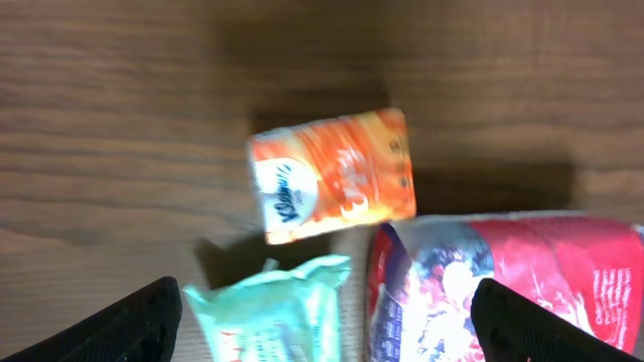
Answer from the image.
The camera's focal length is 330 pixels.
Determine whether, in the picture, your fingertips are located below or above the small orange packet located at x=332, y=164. below
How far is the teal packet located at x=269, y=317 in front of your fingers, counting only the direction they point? 0.036 meters
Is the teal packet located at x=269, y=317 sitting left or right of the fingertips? left
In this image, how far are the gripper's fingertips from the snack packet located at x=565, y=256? 0.108 meters
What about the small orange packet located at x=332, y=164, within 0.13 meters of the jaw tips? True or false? true
